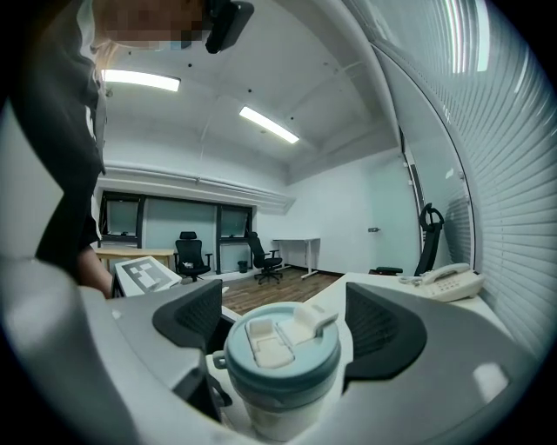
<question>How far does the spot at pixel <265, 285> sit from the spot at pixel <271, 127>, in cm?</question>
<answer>Best guess: 301.9 cm.</answer>
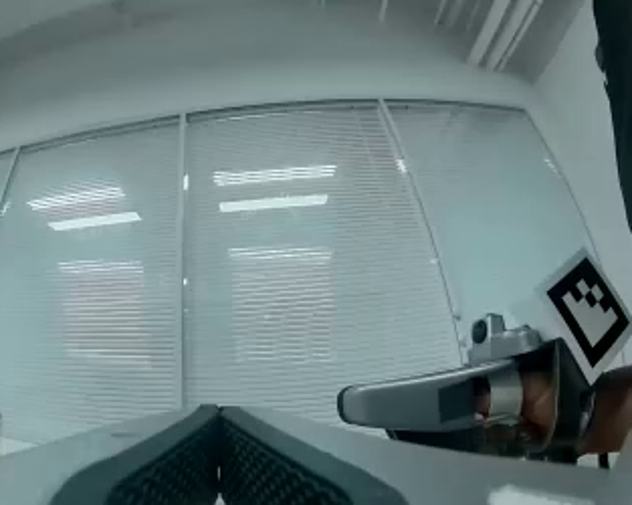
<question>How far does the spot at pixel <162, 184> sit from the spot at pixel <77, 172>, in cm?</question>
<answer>Best guess: 53.0 cm.</answer>
